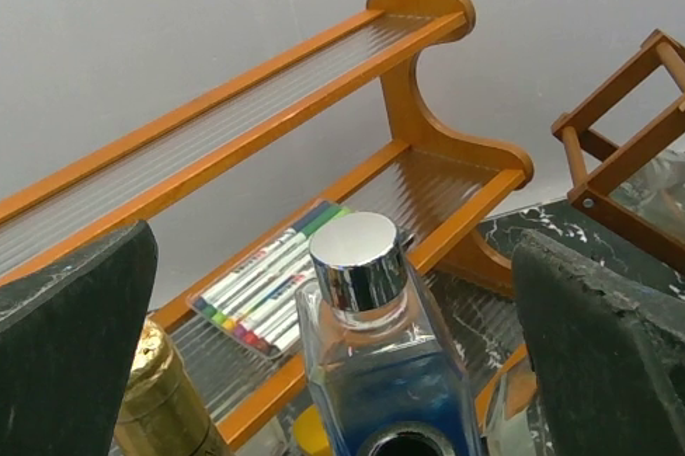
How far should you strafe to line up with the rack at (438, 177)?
Probably 9.1 cm right.

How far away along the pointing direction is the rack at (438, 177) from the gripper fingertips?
Close to 26.0 cm.

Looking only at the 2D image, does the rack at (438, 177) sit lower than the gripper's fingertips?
No.

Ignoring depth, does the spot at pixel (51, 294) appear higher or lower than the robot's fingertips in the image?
In the image, the spot at pixel (51, 294) appears lower than the robot's fingertips.

